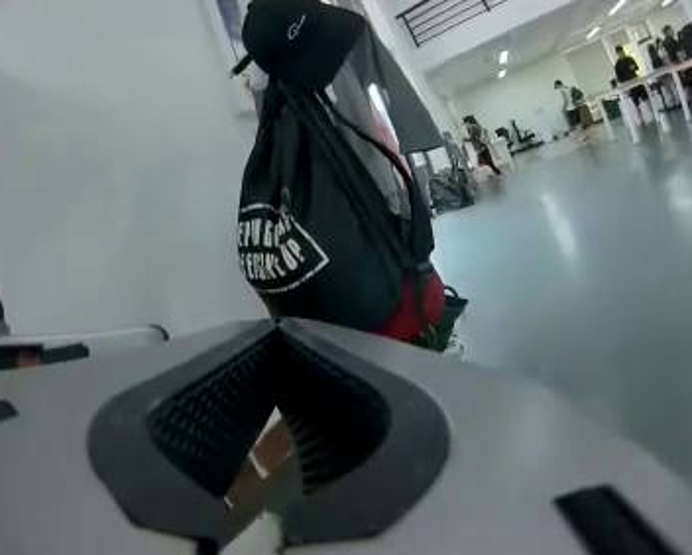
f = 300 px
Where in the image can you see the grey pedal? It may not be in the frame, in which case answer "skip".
skip
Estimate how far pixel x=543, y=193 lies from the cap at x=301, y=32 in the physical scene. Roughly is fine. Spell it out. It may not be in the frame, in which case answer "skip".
four hundred centimetres
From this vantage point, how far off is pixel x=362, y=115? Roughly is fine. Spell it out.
seventy centimetres
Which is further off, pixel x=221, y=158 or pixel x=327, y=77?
pixel x=221, y=158
